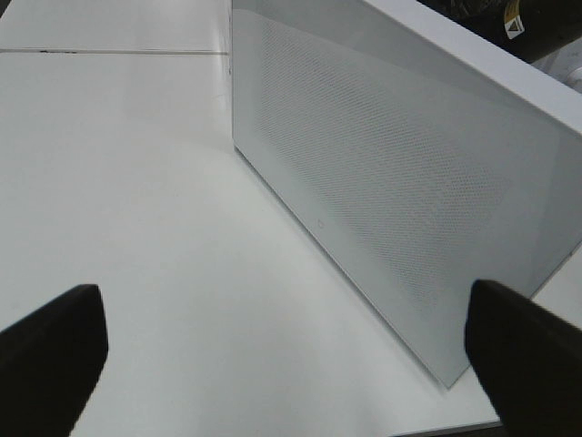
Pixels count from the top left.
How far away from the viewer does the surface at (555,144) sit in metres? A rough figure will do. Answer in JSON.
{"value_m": 0.21}
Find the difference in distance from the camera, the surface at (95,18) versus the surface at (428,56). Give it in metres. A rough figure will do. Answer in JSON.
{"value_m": 0.49}
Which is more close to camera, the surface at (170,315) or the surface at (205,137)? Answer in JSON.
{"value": "surface at (170,315)"}
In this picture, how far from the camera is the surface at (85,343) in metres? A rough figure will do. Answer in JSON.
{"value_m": 0.11}
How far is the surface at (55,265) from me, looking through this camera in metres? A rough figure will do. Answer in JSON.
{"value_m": 0.43}
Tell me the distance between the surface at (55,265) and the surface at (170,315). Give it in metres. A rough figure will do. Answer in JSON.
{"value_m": 0.12}
